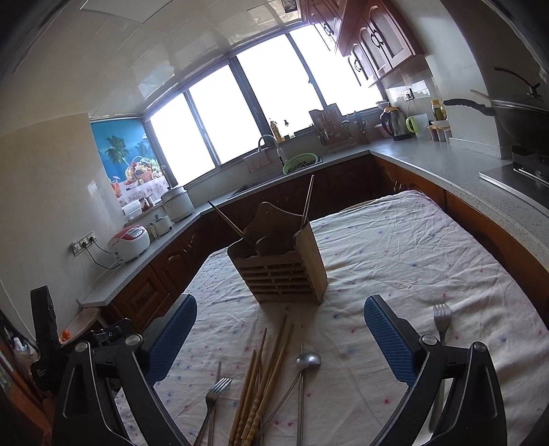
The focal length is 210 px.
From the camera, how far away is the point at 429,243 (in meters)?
0.351

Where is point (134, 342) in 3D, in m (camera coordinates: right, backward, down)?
(-0.059, -0.063, 0.044)

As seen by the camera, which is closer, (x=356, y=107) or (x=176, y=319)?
(x=176, y=319)

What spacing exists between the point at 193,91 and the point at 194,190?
1239 millimetres

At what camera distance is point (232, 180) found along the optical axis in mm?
2152

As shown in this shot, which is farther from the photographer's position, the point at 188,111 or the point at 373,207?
the point at 188,111

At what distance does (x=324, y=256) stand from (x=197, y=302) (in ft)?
1.171

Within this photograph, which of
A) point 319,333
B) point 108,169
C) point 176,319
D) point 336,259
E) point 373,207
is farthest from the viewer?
point 108,169

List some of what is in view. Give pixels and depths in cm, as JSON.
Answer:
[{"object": "wooden utensil holder", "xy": [281, 268], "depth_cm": 35.0}]

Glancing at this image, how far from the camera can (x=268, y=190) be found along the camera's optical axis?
5.057 feet

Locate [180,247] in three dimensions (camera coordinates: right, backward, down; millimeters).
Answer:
(-712, -1421, 84)

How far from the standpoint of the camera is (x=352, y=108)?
174.9cm

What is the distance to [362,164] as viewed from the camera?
1.321 m

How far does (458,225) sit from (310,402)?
1.495 ft

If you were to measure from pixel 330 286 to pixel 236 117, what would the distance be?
2.211m

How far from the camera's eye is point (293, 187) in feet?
4.916

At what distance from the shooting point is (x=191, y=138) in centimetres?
217.5

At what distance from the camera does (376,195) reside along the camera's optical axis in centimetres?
139.3
